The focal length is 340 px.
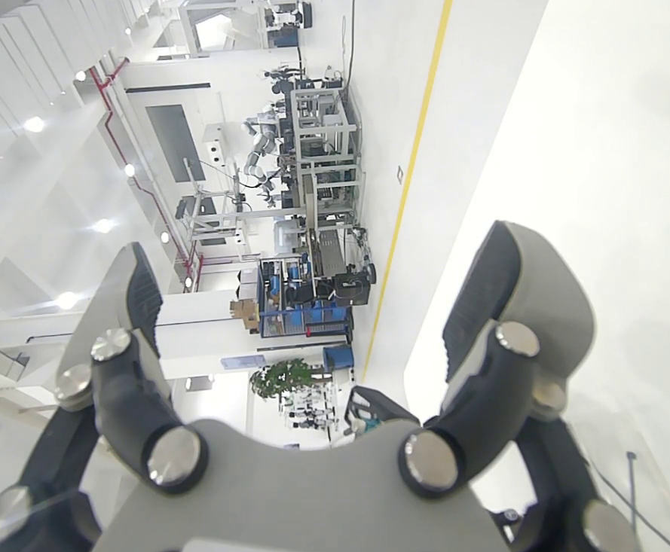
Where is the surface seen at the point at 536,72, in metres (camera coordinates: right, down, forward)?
(0.187, -0.192, 0.302)

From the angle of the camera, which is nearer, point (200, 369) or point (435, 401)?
point (435, 401)

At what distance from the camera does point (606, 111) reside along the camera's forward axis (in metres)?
0.250

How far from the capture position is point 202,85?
8041 mm

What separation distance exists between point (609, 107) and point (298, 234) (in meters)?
4.921

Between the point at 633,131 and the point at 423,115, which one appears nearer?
the point at 633,131

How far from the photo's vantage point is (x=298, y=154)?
4.052 m

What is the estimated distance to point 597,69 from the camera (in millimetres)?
248

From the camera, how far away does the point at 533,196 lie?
0.341 m

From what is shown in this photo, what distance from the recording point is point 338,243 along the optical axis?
16.870 feet

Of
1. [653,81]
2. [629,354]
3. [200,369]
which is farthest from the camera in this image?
[200,369]

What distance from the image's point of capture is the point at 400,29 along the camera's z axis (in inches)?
94.21

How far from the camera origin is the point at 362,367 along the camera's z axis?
5.640m

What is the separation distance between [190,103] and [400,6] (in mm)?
7874

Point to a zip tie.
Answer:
(633, 486)

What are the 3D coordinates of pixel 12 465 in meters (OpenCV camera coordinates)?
(-5.882, 3.372, 6.235)

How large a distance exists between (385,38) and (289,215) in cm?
277.6

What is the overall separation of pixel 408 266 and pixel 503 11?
6.405 ft
